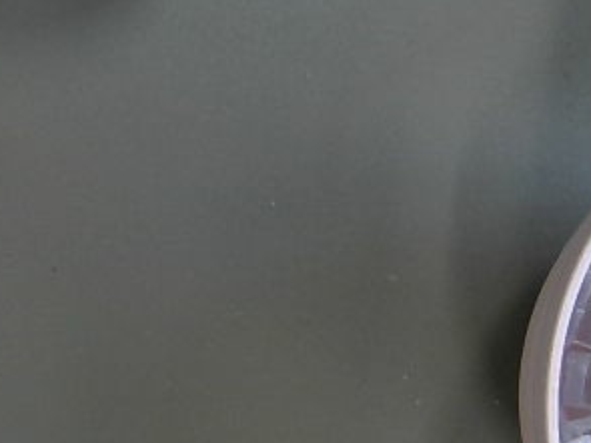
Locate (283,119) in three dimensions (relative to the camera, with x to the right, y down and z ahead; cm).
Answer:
(-0.5, -3.9, 36.5)

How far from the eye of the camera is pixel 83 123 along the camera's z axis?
35.4cm

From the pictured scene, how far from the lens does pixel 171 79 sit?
14.19 inches

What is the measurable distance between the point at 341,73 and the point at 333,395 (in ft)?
0.407

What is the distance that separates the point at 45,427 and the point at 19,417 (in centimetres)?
1.1

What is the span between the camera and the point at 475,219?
37.1 cm

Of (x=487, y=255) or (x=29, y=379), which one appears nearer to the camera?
(x=29, y=379)

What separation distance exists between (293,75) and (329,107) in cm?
1.9

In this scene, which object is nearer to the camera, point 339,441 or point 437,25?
point 339,441

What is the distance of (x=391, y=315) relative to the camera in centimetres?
36.2

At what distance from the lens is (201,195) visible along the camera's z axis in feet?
1.171

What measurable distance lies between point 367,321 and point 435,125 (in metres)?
0.080

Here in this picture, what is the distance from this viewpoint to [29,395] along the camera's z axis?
0.338 meters

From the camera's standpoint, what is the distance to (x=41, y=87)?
0.353 m

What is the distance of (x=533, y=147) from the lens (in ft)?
1.237

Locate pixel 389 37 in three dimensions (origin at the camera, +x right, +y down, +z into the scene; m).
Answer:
(0.035, -0.070, 0.374)

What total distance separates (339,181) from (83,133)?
0.329 ft

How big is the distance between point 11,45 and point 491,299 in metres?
0.209

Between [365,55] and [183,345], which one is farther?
[365,55]

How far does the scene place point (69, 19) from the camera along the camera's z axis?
0.358 m

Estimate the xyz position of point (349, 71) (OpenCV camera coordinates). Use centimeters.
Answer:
(2.0, -5.7, 37.1)
